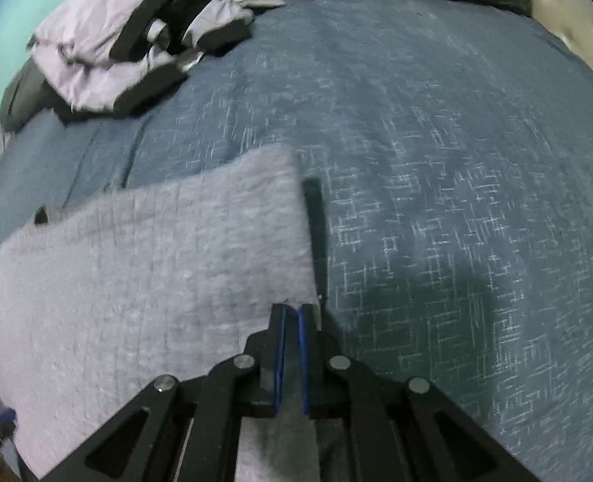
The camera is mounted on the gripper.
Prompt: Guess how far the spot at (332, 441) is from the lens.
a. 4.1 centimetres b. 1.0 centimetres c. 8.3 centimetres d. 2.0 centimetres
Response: c

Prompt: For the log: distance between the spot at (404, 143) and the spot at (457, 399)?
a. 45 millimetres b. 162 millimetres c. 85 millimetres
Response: b

